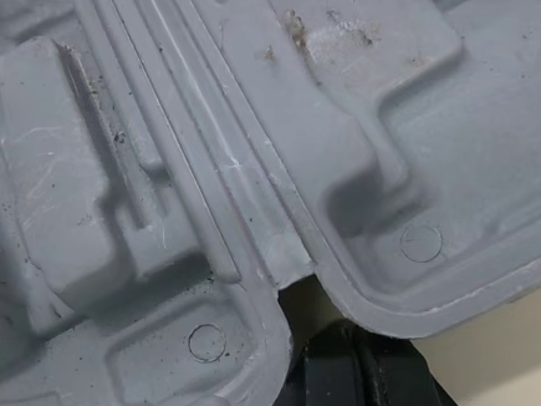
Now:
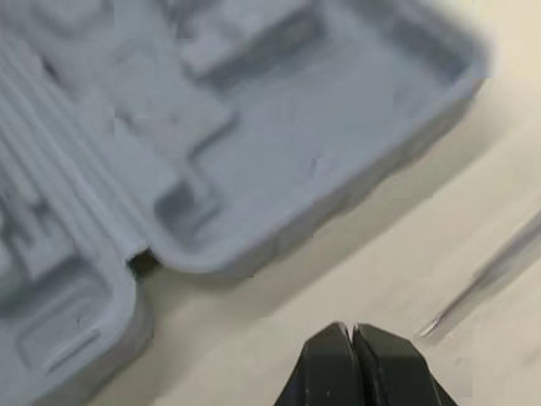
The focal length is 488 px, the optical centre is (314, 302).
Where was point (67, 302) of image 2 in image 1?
[181, 310]
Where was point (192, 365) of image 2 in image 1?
out of view
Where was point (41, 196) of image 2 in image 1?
[162, 155]
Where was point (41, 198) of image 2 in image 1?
[161, 160]
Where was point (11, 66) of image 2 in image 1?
out of view
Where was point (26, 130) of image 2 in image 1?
[152, 45]
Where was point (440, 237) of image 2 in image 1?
out of view
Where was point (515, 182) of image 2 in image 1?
out of view
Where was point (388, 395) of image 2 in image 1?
on the gripper
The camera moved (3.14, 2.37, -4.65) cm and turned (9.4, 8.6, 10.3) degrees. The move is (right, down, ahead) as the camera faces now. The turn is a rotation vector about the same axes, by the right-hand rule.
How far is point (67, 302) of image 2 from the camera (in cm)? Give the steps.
Same point in image 1: (181, 310)
Lens distortion: small
With the camera's turn undone = (181, 310) rotated by (-9.4, -8.6, -10.3) degrees = (106, 426)
Disparity in y = 426 - 302 = 124 px
Pixels from centre = 426 - 302 = 124 px
Depth = (focal length * move down - pixels from centre * move ahead) / disparity = (488 * 2.37 - 124 * (-4.65)) / 124 = (1156.56 - (-576.6)) / 124 = 1733.16 / 124 = 14.0 cm
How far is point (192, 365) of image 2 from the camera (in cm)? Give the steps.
Same point in image 1: out of view, so can't triangulate
Depth by eye ~ 13.0 cm
